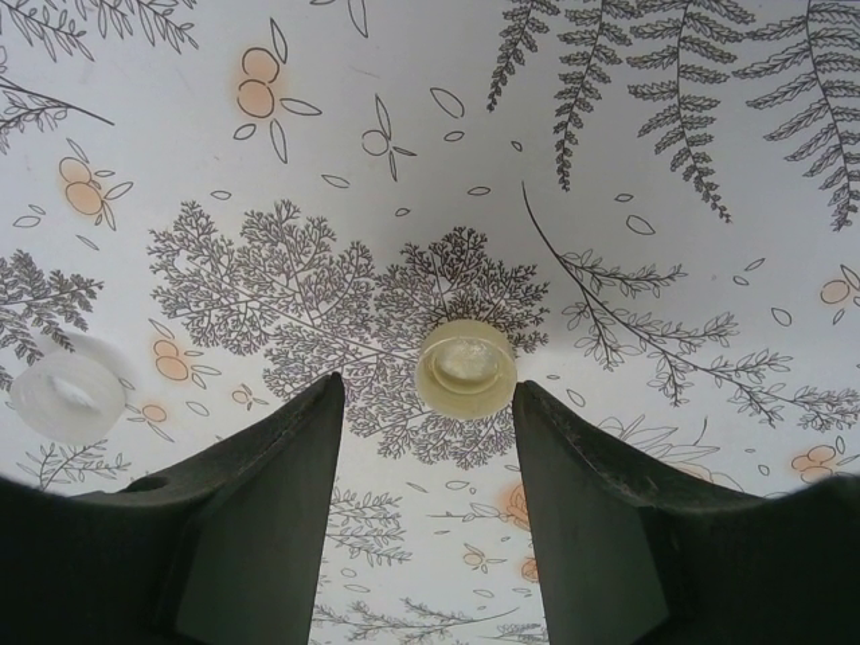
> Is the straight-line separation between the yellowish cap @ (x=466, y=370) and the gripper's fingertips more than 40 millimeters?
[A] No [B] Yes
A
> Express, in the camera's frame, the shift needed to bring the yellowish cap @ (x=466, y=370) to the location of the white cap @ (x=67, y=397): left/right, up/down, forward/back.
[A] left: 133 millimeters / down: 11 millimeters / forward: 14 millimeters [B] right: 133 millimeters / down: 11 millimeters / forward: 14 millimeters
A
